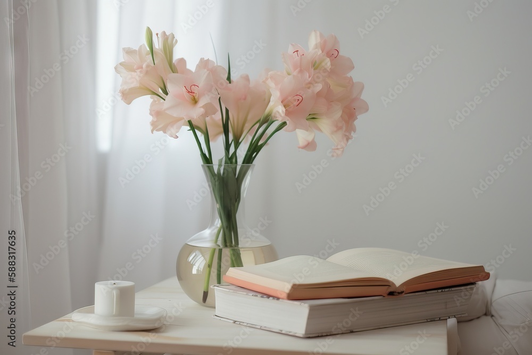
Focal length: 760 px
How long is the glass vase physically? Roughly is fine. 204 millimeters
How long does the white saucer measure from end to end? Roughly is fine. 112 millimeters
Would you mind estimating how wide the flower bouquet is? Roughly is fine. 290 millimeters
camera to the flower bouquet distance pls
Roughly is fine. 1067 millimeters
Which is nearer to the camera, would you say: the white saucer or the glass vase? the white saucer
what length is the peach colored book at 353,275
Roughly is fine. 328 millimeters
